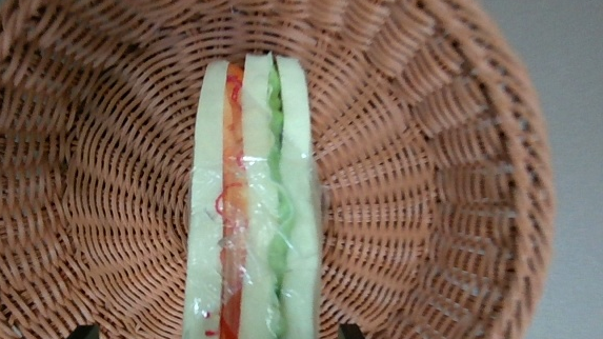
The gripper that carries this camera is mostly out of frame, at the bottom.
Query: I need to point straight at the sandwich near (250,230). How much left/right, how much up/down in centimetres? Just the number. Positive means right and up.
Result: [0.5, 4.4]
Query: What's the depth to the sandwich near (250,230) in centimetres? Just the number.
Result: 14.8
